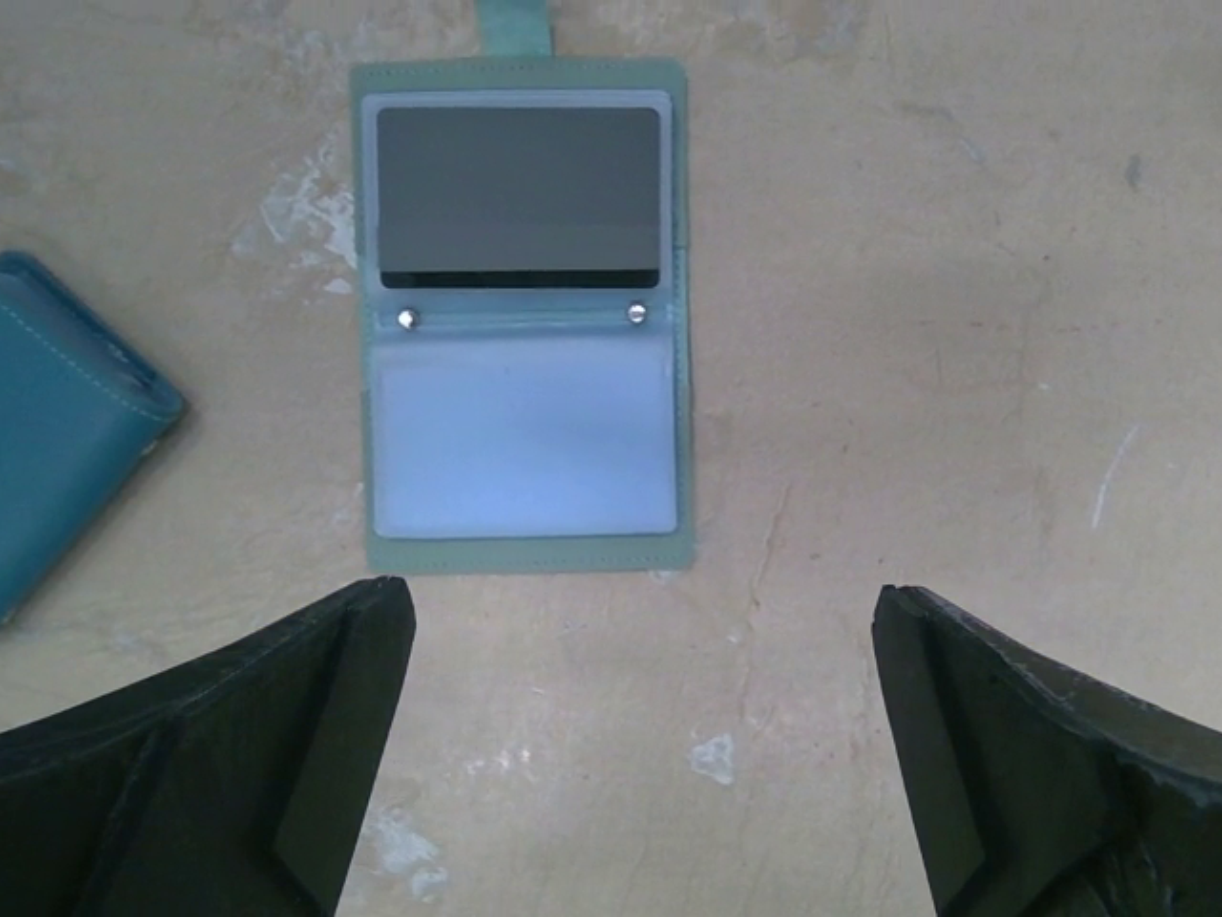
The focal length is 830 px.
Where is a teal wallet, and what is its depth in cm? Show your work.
Location: (518, 151)
Edges: (518, 56), (526, 570)
Apparent span = √((526 − 518)² + (570 − 56)²) = 514 px
Physical span ≈ 16.0 cm
Distance from the camera = focal length × physical span ÷ apparent span = 830 × 16.0 ÷ 514 = 25.8 cm
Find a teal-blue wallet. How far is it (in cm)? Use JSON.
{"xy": [16, 402], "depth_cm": 24.0}
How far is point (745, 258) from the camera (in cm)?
26.4
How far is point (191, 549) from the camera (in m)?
0.269
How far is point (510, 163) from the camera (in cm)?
25.0
